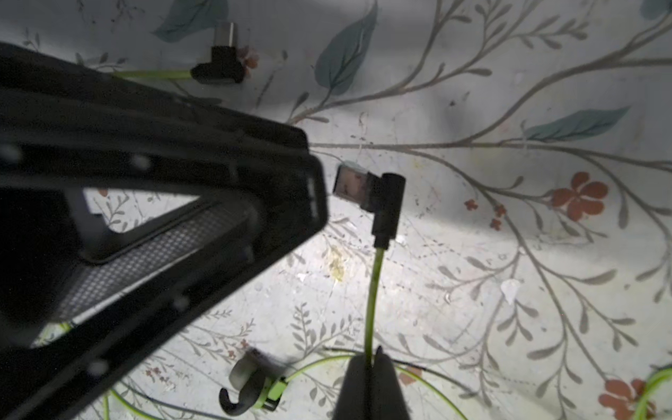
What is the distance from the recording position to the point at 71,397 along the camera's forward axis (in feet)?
0.228

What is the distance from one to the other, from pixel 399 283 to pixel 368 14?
0.304 ft

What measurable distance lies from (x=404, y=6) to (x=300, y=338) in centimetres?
13.2

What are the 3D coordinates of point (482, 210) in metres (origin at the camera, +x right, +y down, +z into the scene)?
(0.052, 0.000, 0.121)

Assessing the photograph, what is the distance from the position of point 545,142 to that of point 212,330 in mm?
161

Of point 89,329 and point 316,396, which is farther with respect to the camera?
point 316,396

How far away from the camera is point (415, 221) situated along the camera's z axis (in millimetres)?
131

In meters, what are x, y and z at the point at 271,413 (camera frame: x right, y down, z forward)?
(-0.029, 0.090, 0.185)

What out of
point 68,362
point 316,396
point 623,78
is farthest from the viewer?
point 316,396

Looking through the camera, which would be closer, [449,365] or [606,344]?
[606,344]

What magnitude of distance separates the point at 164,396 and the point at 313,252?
12.1cm

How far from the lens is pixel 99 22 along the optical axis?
0.146 metres

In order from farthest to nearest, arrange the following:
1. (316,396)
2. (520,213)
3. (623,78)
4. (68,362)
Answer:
(316,396) → (520,213) → (623,78) → (68,362)

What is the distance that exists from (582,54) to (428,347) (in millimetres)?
113

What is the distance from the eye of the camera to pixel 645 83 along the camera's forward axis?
93 mm

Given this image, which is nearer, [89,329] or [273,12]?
[89,329]

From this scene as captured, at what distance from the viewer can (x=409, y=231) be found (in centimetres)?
13.3

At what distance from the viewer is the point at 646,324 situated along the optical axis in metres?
0.115

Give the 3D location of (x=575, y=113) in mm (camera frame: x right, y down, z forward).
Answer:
(75, -28, 102)

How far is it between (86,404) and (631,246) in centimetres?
14.7

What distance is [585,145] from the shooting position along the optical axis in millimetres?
104

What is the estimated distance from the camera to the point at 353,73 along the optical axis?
120 millimetres

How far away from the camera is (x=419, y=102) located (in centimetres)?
11.6
